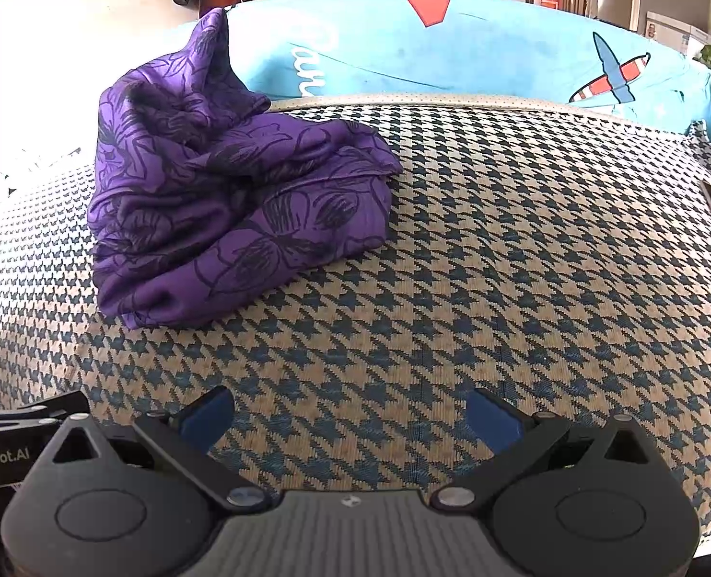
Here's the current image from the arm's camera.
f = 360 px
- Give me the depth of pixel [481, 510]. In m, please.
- 0.051 m
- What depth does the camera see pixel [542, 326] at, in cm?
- 20.6 cm
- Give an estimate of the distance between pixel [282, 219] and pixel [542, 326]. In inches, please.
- 7.3 in
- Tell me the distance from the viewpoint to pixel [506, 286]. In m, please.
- 0.231 m
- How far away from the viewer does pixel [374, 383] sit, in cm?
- 19.3 cm
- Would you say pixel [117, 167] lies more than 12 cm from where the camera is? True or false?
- true
